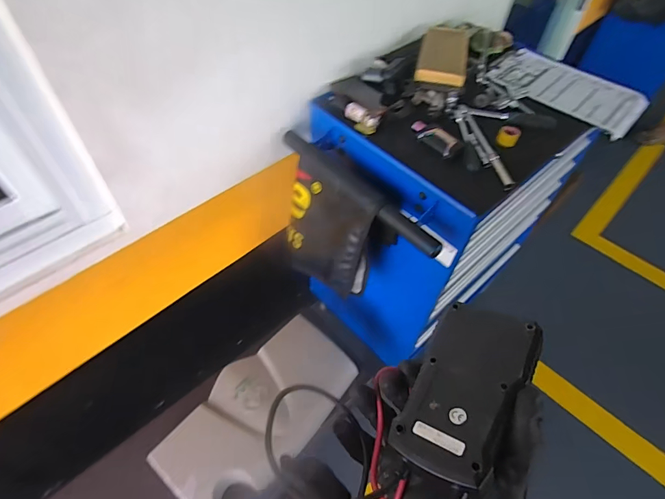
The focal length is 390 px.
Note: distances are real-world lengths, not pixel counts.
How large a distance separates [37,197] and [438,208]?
69.0 centimetres

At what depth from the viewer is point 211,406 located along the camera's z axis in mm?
911

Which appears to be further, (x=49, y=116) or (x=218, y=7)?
(x=218, y=7)

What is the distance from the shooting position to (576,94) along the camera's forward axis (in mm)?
944

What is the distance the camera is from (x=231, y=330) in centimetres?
186.8

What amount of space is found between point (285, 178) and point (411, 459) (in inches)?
34.10

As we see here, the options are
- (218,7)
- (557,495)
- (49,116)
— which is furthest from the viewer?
(557,495)

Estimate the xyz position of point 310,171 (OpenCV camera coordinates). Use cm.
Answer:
(-4.6, -16.4, 81.6)

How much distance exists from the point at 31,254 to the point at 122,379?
1.002 meters

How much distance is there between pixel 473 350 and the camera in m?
0.317

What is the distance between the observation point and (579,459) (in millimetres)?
1456

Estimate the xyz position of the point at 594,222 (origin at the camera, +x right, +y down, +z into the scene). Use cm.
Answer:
(129.6, -13.4, 191.8)

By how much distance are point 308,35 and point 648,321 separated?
74.28 inches

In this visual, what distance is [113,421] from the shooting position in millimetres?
1450

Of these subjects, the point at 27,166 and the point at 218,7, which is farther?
the point at 218,7

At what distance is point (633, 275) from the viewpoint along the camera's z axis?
5.761 feet

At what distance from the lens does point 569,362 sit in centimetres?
209.3

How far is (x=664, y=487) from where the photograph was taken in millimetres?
1290

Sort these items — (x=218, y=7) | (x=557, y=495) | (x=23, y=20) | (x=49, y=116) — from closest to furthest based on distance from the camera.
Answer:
(x=23, y=20), (x=49, y=116), (x=218, y=7), (x=557, y=495)

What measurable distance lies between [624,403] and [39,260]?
2440mm

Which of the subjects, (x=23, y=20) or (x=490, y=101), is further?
(x=490, y=101)

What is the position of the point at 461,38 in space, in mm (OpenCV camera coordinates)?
(313, -513, 941)

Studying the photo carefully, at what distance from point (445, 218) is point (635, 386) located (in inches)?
71.33
